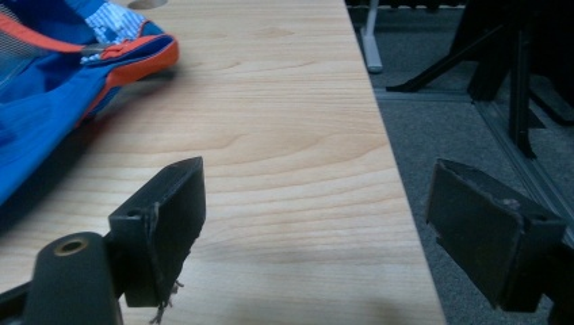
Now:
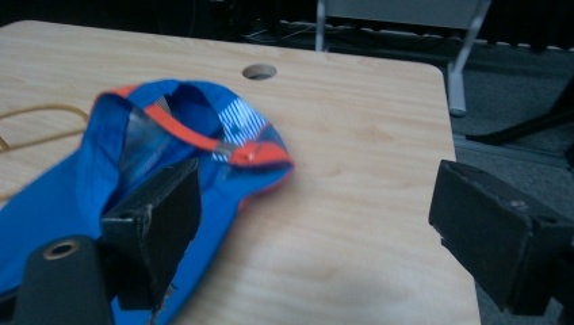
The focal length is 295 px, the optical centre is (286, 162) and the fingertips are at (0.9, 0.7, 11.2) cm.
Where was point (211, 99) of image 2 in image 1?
[74, 5]
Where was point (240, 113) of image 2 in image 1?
[113, 14]
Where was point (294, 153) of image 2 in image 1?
[187, 57]
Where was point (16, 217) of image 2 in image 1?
out of view
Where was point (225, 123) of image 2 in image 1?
[96, 27]
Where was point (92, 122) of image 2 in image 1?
out of view
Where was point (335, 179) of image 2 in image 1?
[234, 69]
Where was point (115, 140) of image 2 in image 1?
out of view
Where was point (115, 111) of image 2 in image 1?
out of view
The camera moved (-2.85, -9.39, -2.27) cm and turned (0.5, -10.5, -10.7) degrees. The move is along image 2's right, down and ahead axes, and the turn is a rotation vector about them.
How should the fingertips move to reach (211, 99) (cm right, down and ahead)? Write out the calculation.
Same point in image 1: (74, 5)
Lens distortion: small
With the camera's turn undone = (74, 5) rotated by (-0.5, 10.5, 10.7) degrees = (176, -5)
Parallax in y = -5 - 99 = -104 px
Pixels from centre = -5 - 162 = -167 px
Depth = (focal length * move down - pixels from centre * move ahead) / parallax = (295 * (-9.39) - (-167) * (-2.27)) / (-104) = (-2770.05 - 379.09) / (-104) = -3149.14 / (-104) = 30.3 cm
Right of the camera = (x - centre x) * depth / focal length = (211 - 286) * 30.3 / 295 = -7.7 cm
Down from the camera = (y - centre y) * depth / focal length = (99 - 162) * 30.3 / 295 = -6.5 cm
From the fingertips = (right, down, depth) - fingertips = (-7.7, -6.5, 30.3) - (0.9, 0.7, 11.2) = (-8.6, -7.2, 19.1) cm
Is that point where the fingertips would close? no
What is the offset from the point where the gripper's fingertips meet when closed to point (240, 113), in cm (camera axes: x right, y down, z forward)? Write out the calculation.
Same point in image 1: (113, 14)
Lens distortion: small
With the camera's turn undone = (113, 14) rotated by (-0.5, 10.5, 10.7) degrees = (206, 6)
Parallax in y = 6 - 113 = -107 px
Pixels from centre = 6 - 162 = -156 px
Depth = (focal length * move down - pixels from centre * move ahead) / parallax = (295 * (-9.39) - (-156) * (-2.27)) / (-107) = (-2770.05 - 354.12) / (-107) = -3124.17 / (-107) = 29.2 cm
Right of the camera = (x - centre x) * depth / focal length = (240 - 286) * 29.2 / 295 = -4.6 cm
Down from the camera = (y - centre y) * depth / focal length = (113 - 162) * 29.2 / 295 = -4.9 cm
From the fingertips = (right, down, depth) - fingertips = (-4.6, -4.9, 29.2) - (0.9, 0.7, 11.2) = (-5.5, -5.6, 18.0) cm
Is that point where the fingertips would close? no
